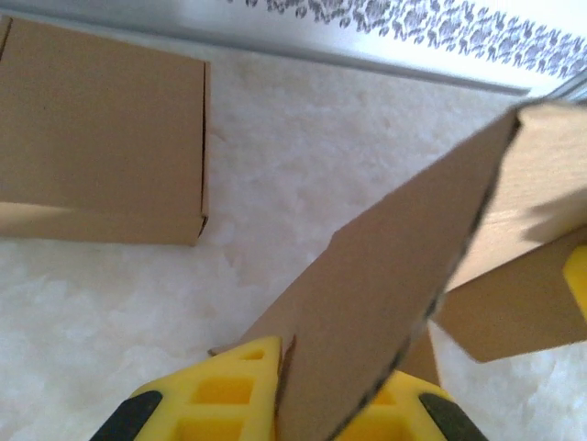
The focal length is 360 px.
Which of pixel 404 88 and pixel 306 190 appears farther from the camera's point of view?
pixel 404 88

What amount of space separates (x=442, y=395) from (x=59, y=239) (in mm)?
282

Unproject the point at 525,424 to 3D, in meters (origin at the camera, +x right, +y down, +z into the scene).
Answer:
(0.238, 0.202, 0.358)

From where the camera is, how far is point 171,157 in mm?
272

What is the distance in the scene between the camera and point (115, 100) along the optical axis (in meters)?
0.271

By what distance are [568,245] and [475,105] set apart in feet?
1.543

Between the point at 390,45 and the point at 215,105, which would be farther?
the point at 390,45

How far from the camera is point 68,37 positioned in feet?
0.907

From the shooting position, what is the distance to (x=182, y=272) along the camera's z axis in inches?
11.48

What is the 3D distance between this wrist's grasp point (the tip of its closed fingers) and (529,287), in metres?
0.146

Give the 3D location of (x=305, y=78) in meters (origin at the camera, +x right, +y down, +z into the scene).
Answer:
(0.022, -0.174, 0.433)

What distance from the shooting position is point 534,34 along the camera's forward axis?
0.517 metres

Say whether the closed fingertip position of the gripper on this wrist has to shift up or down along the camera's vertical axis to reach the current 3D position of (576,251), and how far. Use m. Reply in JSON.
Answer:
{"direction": "up", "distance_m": 0.022}

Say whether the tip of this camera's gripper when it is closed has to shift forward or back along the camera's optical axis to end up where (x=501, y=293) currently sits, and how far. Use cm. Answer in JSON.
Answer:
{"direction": "forward", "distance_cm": 9.7}

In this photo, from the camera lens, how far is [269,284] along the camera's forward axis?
31.6cm

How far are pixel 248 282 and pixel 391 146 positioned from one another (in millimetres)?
255

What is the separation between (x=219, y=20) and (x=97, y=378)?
1.222 ft

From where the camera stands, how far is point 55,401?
0.755ft

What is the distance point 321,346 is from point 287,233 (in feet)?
0.890

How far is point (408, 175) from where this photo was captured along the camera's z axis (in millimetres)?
436

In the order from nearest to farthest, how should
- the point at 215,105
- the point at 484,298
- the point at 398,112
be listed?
1. the point at 484,298
2. the point at 215,105
3. the point at 398,112

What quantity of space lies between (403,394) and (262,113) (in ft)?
1.179

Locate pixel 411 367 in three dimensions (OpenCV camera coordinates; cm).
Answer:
(10.3, 12.0, 29.9)

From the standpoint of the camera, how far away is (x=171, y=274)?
0.288 m

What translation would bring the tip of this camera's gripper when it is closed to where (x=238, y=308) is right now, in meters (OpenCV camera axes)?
(-0.041, 0.035, 0.204)

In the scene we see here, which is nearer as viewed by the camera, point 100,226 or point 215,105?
point 100,226

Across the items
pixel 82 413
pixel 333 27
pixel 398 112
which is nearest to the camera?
pixel 82 413
